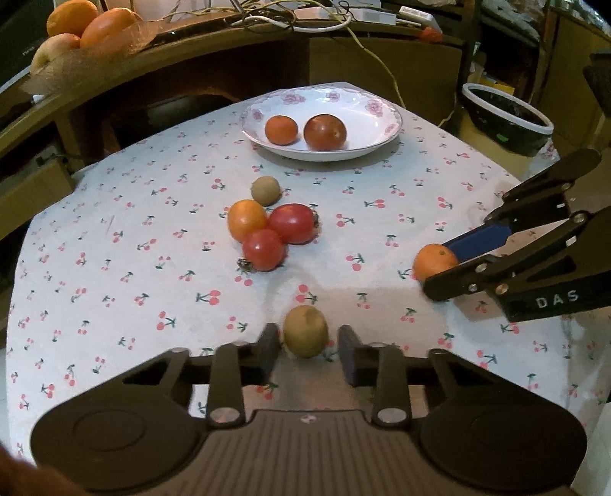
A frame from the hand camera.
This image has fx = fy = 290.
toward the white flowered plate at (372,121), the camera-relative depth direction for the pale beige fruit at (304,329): farther
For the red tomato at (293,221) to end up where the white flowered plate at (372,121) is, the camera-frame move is 8.9 centimetres to the right, 14.4 centimetres up and 11.0 centimetres forward.
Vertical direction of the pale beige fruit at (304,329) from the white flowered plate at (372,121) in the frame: down
